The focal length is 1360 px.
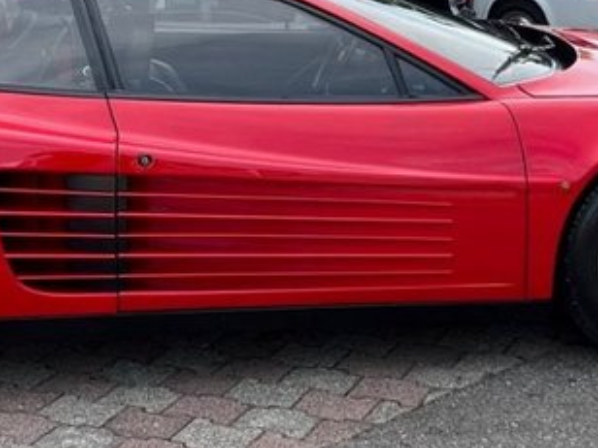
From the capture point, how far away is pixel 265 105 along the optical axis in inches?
159

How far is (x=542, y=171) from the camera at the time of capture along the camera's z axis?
406 cm

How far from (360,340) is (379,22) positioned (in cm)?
106

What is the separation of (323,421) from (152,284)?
0.63 m

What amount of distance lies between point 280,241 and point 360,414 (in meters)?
0.54

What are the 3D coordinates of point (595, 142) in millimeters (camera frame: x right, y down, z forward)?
(877, -245, 4085)

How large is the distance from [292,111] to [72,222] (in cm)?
72

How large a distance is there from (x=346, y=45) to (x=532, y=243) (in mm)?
819

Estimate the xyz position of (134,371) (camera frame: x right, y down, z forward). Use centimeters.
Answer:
(-52, 46, 431)

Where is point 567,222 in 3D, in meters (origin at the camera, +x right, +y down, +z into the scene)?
(0.80, -0.01, 4.11)

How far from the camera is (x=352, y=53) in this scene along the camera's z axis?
4175mm

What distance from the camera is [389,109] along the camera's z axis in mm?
4070

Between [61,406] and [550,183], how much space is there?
1.58 meters

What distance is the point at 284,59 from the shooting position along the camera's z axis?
4.16 m

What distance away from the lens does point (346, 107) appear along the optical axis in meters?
4.06

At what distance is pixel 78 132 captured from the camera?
12.8 feet

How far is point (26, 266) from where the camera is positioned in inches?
154

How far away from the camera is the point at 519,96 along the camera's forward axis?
4.14 metres
